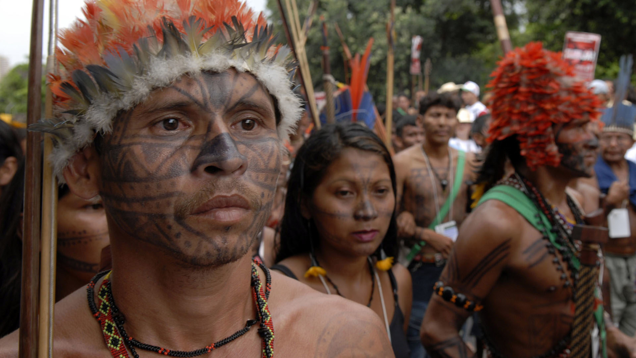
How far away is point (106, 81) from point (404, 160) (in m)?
4.02

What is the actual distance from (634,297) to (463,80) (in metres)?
18.5

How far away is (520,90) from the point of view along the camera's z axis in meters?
3.13

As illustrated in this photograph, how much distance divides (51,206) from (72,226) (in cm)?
104

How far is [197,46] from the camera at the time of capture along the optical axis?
1466mm

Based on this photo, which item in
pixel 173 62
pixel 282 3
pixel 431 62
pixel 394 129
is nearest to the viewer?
pixel 173 62

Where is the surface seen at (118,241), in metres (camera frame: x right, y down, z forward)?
(-0.66, 0.21, 1.56)

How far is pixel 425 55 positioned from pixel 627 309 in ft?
64.9

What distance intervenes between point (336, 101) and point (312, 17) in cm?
82

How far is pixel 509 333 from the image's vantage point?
110 inches

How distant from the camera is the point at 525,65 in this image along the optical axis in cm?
315

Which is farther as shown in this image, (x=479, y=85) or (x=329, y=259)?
(x=479, y=85)

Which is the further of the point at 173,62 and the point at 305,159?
the point at 305,159

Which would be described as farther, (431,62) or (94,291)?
(431,62)

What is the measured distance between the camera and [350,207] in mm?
2703

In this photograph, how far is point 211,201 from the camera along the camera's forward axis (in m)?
1.39

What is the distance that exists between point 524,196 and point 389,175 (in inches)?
33.9

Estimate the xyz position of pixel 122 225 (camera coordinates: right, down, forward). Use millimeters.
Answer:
(-605, 144, 1469)

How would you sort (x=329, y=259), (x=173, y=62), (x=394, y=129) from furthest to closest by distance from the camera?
(x=394, y=129) → (x=329, y=259) → (x=173, y=62)

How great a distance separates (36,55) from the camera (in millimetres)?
1291

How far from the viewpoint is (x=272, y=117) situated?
65.2 inches

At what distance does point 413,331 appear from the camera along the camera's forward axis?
12.8 feet

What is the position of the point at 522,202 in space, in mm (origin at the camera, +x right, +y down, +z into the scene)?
(1251, 143, 2906)
